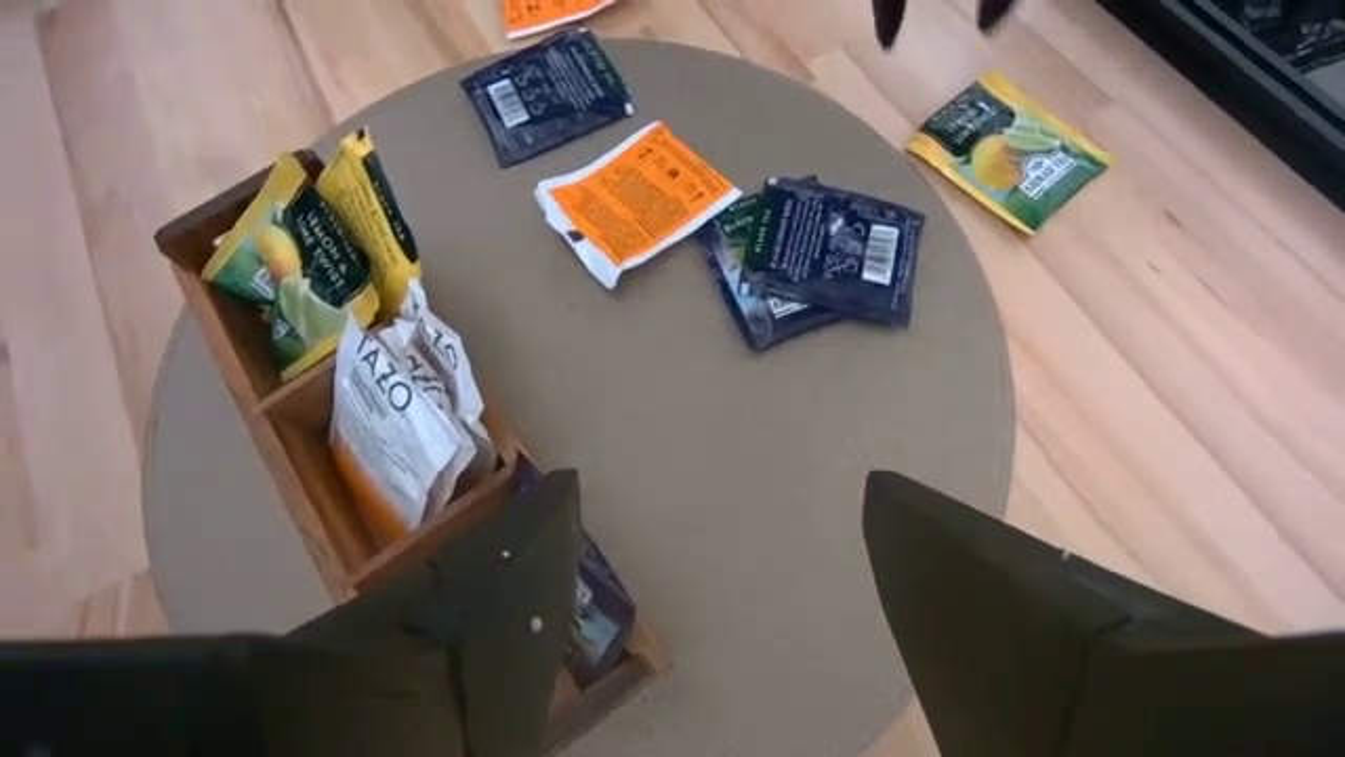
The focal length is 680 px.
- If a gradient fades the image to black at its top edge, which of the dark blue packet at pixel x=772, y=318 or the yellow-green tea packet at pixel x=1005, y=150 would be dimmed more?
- the yellow-green tea packet
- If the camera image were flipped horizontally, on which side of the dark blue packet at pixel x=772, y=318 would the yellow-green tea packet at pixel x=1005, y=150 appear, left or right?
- left
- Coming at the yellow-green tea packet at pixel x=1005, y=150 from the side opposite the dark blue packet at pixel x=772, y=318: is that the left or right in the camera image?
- right
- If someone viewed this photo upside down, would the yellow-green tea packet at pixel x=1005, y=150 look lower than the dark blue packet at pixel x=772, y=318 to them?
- yes
